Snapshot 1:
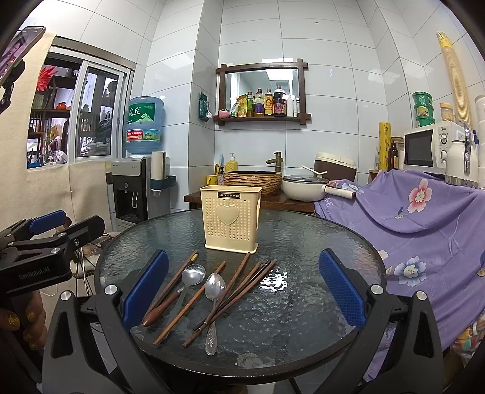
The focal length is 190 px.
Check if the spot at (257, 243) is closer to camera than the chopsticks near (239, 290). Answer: no
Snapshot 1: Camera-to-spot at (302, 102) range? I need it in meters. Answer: It's roughly 1.249 m from the lens.
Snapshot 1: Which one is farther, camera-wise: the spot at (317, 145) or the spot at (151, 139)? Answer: The spot at (317, 145) sits farther back.
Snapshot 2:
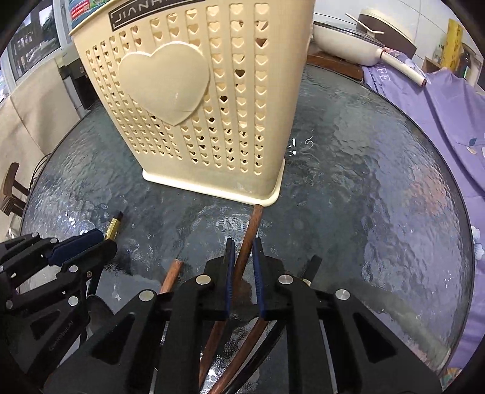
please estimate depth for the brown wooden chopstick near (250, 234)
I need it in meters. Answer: 0.130 m from the camera.
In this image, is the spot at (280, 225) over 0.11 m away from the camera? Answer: yes
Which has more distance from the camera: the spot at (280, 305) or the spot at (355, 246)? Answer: the spot at (355, 246)
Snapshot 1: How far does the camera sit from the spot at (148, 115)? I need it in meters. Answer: Looks like 0.992 m.
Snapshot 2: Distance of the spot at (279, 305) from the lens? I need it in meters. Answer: 0.067 m, roughly.
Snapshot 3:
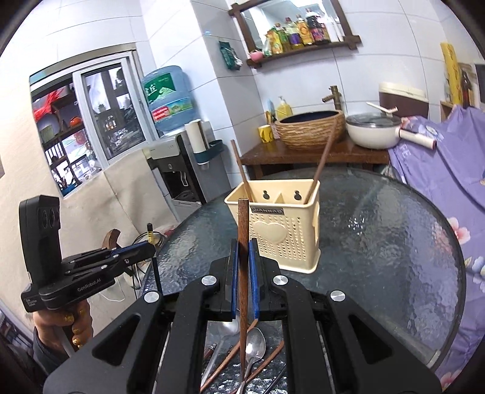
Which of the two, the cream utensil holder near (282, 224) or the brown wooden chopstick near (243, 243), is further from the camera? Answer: My answer is the cream utensil holder.
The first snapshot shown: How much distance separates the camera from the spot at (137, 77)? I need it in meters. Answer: Looks like 1.108 m.
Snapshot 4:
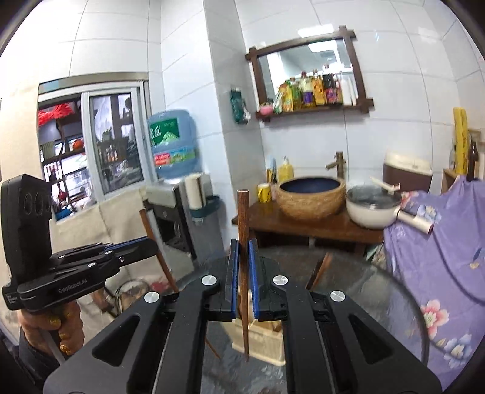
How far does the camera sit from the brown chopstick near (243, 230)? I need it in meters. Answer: Its depth is about 0.122 m.
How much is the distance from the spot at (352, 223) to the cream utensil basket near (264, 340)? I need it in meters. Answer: Straight line: 0.711 m.
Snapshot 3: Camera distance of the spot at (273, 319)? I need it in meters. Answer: It's 0.068 m away.
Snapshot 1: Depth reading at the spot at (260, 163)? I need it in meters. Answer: About 1.460 m.
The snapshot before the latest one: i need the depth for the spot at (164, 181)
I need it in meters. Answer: 1.174 m.
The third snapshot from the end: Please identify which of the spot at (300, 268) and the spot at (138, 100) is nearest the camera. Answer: The spot at (138, 100) is nearer.
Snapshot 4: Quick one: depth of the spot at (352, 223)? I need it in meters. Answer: Close to 0.752 m.
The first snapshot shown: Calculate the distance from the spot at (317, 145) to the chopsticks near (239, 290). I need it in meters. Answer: About 1.293 m, straight-line.
